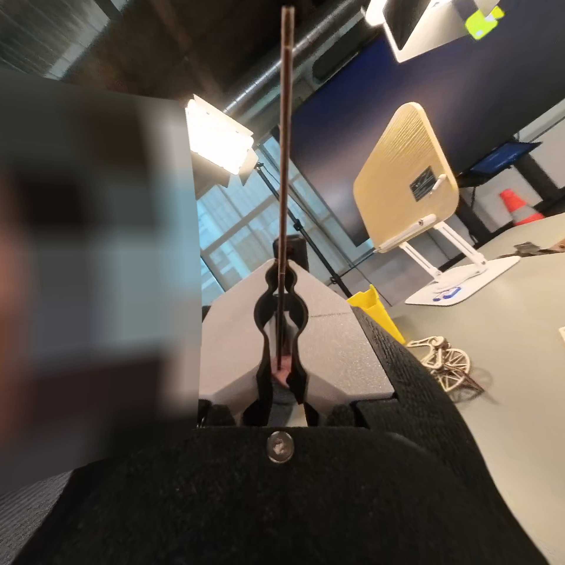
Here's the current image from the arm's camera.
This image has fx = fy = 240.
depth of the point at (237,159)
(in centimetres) 107.3 centimetres
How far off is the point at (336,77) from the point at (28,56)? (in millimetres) 1717 millimetres
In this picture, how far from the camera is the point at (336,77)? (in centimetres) 148.3 centimetres
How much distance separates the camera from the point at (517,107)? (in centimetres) 130.3 centimetres
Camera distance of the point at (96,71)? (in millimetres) 1824 millimetres
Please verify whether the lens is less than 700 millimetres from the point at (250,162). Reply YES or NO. NO
